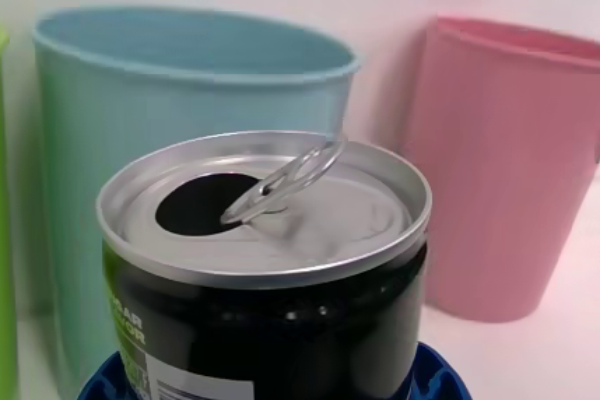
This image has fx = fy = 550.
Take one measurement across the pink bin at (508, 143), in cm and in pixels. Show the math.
Physical size ≈ 26.4 cm
Edge pixels: (468, 316), (531, 29)
Size in pixels = sqrt((531 - 468)^2 + (316 - 29)^2) = 294 px
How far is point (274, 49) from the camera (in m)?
0.346
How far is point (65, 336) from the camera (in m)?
0.299
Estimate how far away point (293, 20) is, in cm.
41.1
